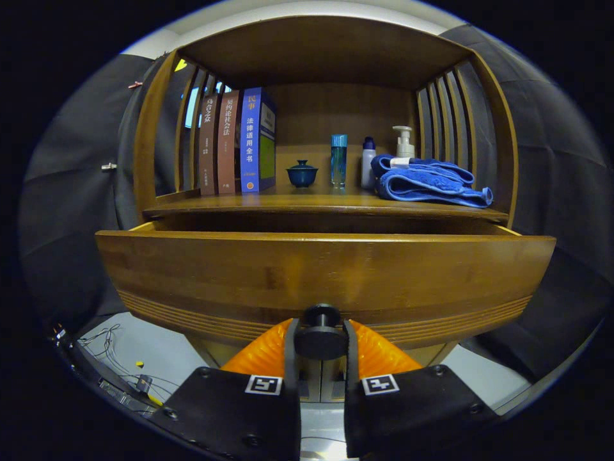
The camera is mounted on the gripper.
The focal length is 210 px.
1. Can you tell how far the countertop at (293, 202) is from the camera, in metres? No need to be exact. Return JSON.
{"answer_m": 0.24}
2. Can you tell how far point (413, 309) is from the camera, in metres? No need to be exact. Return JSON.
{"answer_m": 0.14}
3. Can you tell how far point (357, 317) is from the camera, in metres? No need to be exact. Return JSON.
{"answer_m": 0.14}
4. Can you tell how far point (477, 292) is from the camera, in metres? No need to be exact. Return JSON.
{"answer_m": 0.13}
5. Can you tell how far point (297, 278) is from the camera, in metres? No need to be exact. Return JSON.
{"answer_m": 0.14}
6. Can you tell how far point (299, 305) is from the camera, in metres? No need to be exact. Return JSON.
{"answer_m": 0.15}
